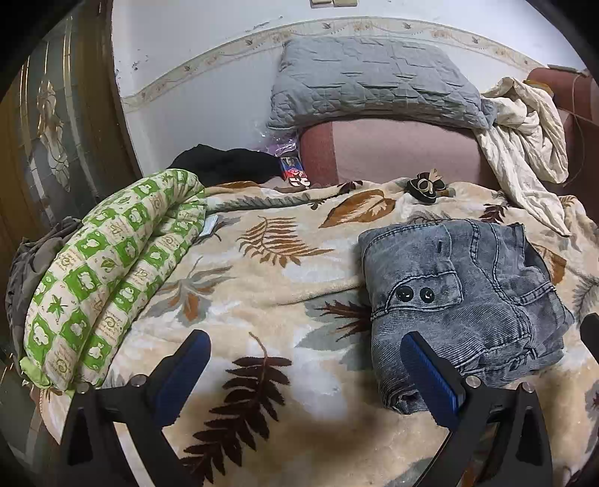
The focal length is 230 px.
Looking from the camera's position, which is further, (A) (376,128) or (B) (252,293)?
(A) (376,128)

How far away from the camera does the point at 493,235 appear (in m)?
0.20

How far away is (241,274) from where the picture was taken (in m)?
0.32

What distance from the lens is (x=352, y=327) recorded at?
22.5 cm

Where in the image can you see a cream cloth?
(524, 150)

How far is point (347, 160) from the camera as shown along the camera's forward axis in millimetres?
543

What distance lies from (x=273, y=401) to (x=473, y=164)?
2.250ft

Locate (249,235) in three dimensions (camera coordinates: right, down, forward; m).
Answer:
(-0.096, -0.051, 0.404)

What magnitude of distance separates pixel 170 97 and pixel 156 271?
0.94 m

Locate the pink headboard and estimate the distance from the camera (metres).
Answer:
(404, 150), 0.496 metres

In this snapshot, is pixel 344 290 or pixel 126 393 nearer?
pixel 126 393

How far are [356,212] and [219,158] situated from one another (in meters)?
0.43

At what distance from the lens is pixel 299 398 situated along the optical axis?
0.16 meters

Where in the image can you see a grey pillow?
(374, 82)

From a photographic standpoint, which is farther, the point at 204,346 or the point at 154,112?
the point at 154,112

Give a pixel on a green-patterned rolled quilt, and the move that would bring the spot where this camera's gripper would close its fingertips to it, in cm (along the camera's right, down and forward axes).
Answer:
(105,274), offset (-25.1, -2.2, 8.2)

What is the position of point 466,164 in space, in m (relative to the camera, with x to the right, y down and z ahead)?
(0.442, -0.268, 0.462)

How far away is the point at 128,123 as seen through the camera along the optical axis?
28.11 inches

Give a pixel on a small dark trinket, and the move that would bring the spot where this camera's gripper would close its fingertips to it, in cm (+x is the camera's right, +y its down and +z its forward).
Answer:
(425, 187), offset (24.4, -18.6, 26.2)

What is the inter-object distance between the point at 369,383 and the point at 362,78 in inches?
25.18

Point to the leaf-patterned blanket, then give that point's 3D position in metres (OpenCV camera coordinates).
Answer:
[270, 285], at (-0.042, 0.027, 0.289)

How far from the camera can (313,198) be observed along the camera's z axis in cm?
48.6

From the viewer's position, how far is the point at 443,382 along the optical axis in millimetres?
65
